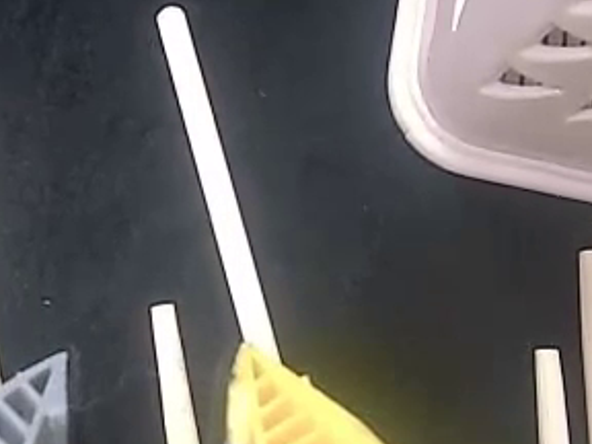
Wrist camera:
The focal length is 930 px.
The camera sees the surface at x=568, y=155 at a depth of 18.5cm.
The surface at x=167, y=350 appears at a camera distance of 17.2cm.
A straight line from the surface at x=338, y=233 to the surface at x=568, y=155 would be 4.5cm long.
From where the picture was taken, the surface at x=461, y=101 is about 17.8cm away.
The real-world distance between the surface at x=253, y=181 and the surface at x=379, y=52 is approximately 3.9cm.
